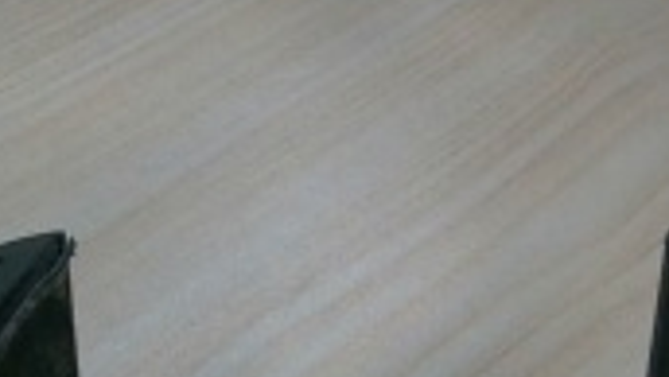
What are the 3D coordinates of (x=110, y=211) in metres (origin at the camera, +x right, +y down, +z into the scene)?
(-0.037, 0.004, 0.137)

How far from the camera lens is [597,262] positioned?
0.144 metres

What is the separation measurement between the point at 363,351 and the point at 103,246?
4.5 centimetres

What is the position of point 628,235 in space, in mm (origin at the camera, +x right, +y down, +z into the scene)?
(50, 8, 148)

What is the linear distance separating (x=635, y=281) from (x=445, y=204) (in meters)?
0.034

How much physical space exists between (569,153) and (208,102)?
0.066 meters

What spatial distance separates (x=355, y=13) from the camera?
16.9cm

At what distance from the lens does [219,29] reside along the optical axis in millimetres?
163

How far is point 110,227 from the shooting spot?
136 millimetres

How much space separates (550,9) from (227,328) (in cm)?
9.7

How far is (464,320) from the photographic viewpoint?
13.4 cm

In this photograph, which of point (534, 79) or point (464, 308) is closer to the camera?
point (464, 308)

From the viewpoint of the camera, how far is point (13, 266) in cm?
8.4

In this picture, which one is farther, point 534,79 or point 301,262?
point 534,79

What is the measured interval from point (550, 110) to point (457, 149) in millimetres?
22

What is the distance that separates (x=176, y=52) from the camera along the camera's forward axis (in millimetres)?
158

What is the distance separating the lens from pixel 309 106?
154mm

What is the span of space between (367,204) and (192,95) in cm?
3.8

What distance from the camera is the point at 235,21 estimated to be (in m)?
0.164

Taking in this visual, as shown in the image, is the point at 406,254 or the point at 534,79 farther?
the point at 534,79

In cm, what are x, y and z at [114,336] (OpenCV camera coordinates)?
(-3.3, 2.2, 12.5)
